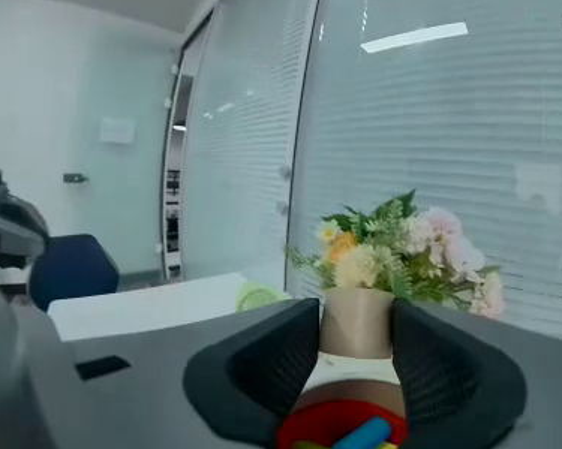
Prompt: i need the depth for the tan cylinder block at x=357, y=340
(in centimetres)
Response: Estimated at 10.1 cm.

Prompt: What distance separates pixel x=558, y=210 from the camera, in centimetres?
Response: Roughly 15.4 cm.

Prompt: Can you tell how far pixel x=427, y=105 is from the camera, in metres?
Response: It's about 0.289 m away.

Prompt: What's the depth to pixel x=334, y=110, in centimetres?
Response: Roughly 45.7 cm from the viewpoint.

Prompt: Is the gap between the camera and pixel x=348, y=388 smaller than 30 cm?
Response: yep

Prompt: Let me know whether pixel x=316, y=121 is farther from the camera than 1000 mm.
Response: nope

